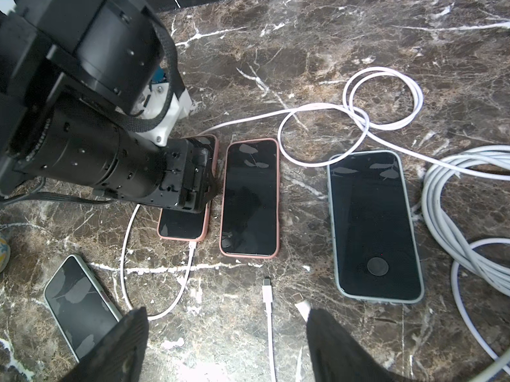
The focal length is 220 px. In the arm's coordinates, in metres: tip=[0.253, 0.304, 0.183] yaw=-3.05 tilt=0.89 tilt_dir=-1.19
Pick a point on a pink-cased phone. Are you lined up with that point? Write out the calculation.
Pink-cased phone: pixel (184, 225)
Going straight down, the gripper lands at: (276, 297)
Offset right in the picture ≈ -0.117 m
Offset up in the picture ≈ 0.083 m
Picture right, in the arm's axes = (cos(yaw), sin(yaw)) = (cos(-3.05), sin(-3.05)) = (-0.996, -0.091)
Picture up, in the arm's axes = (-sin(yaw), cos(yaw)) = (0.091, -0.996)
Move = offset right · picture right + offset up · picture up = -0.117 · (-0.996, -0.091) + 0.083 · (0.091, -0.996) = (0.124, -0.072) m
Target = tip + move = (0.253, 0.304) + (0.124, -0.072) = (0.377, 0.232) m
Distance to move = √(0.124² + (-0.072)²) = 0.143 m
Lined up (within 0.02 m)? 0.143 ≥ 0.02, so no
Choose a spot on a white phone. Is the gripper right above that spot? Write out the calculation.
White phone: pixel (81, 303)
Going straight down, the gripper lands at: (276, 297)
Offset right in the picture ≈ -0.273 m
Offset up in the picture ≈ -0.012 m
Picture right, in the arm's axes = (cos(yaw), sin(yaw)) = (cos(-3.05), sin(-3.05)) = (-0.996, -0.091)
Picture up, in the arm's axes = (-sin(yaw), cos(yaw)) = (0.091, -0.996)
Move = offset right · picture right + offset up · picture up = -0.273 · (-0.996, -0.091) + (-0.012) · (0.091, -0.996) = (0.271, 0.037) m
Target = tip + move = (0.253, 0.304) + (0.271, 0.037) = (0.524, 0.341) m
Distance to move = √(0.271² + 0.037²) = 0.274 m
Lined up (within 0.02 m)? 0.274 ≥ 0.02, so no
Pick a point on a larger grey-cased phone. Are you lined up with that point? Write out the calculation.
Larger grey-cased phone: pixel (374, 225)
Going straight down, the gripper lands at: (276, 297)
Offset right in the picture ≈ 0.109 m
Offset up in the picture ≈ 0.068 m
Picture right, in the arm's axes = (cos(yaw), sin(yaw)) = (cos(-3.05), sin(-3.05)) = (-0.996, -0.091)
Picture up, in the arm's axes = (-sin(yaw), cos(yaw)) = (0.091, -0.996)
Move = offset right · picture right + offset up · picture up = 0.109 · (-0.996, -0.091) + 0.068 · (0.091, -0.996) = (-0.102, -0.078) m
Target = tip + move = (0.253, 0.304) + (-0.102, -0.078) = (0.151, 0.226) m
Distance to move = √((-0.102)² + (-0.078)²) = 0.128 m
Lined up (within 0.02 m)? 0.128 ≥ 0.02, so no
